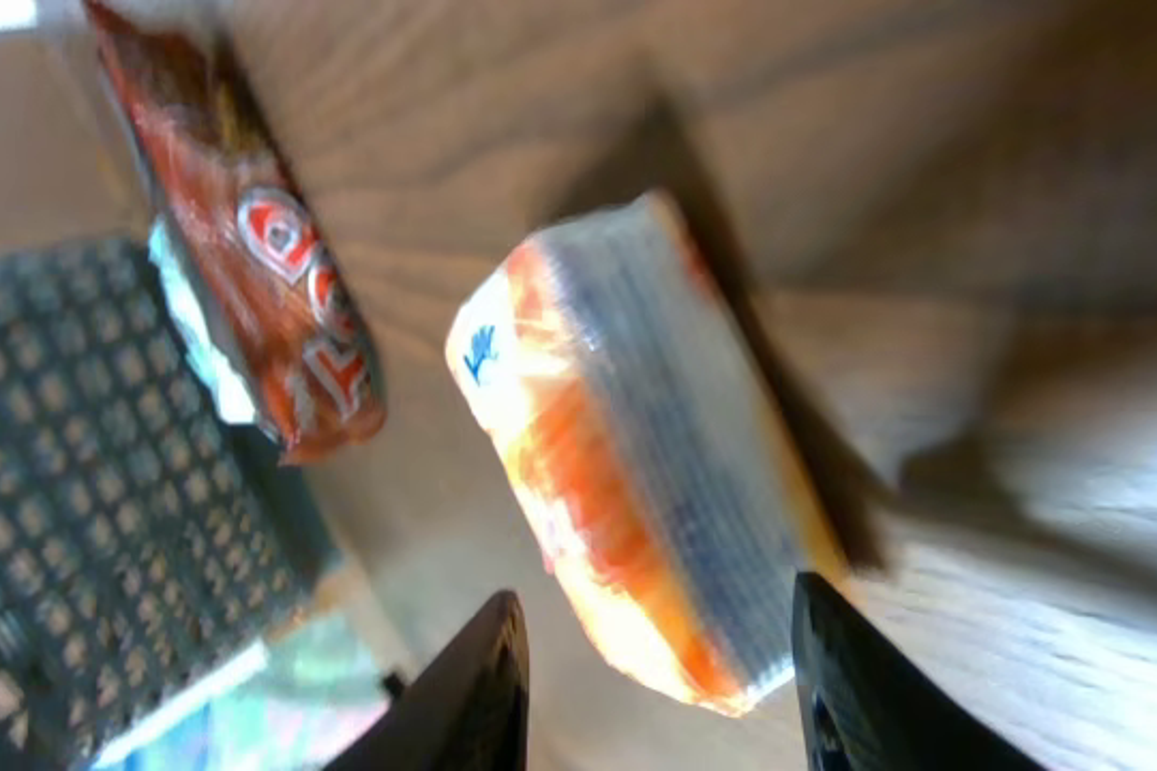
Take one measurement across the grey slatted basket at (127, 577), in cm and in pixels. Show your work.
Physical size ≈ 36.3 cm
Edge pixels: (131, 243), (131, 722)
Size in the image = 722 − 243 = 479 px
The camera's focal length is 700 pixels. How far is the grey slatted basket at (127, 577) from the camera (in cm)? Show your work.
Depth = focal length × physical size ÷ size in the image = 700 × 36.3 ÷ 479 = 53.0 cm
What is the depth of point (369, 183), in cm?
19.8
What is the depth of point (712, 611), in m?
0.095
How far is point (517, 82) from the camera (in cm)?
12.3
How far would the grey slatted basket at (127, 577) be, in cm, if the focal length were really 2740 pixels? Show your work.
Depth = focal length × physical size ÷ size in the image = 2740 × 36.3 ÷ 479 = 207.6 cm
